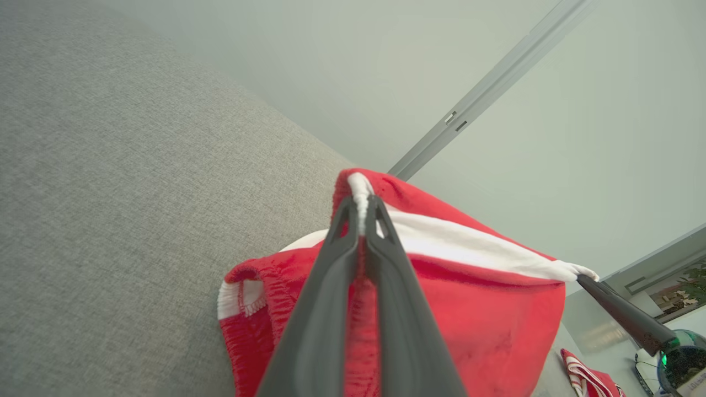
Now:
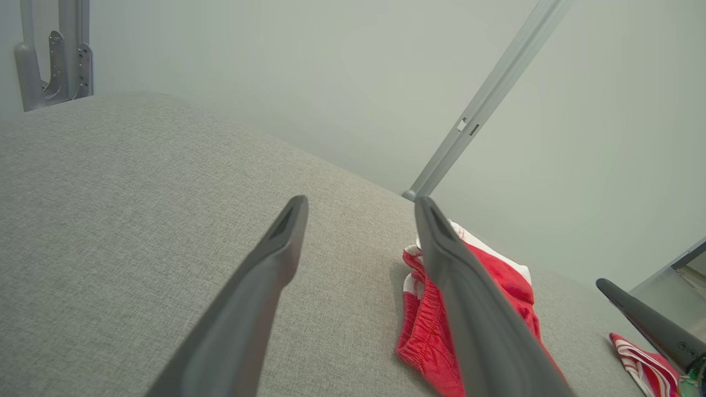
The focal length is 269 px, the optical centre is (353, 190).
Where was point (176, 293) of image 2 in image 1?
[88, 295]
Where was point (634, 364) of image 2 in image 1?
[580, 381]
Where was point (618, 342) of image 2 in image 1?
[568, 358]
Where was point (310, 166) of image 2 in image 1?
[290, 135]
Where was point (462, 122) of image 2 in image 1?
[451, 116]
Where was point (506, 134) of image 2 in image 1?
[490, 137]
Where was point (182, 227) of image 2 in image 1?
[110, 195]
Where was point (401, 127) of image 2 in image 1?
[389, 109]
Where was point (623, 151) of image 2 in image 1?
[590, 173]
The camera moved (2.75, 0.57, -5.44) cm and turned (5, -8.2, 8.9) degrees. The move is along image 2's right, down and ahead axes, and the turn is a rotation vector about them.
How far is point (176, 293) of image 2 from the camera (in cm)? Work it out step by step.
In image 1: (88, 295)
Lens distortion: too large to triangulate
Estimated depth ≈ 18.4 cm
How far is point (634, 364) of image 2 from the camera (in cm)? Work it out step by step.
In image 1: (580, 381)
Lens distortion: too large to triangulate
Estimated depth ≈ 35.5 cm
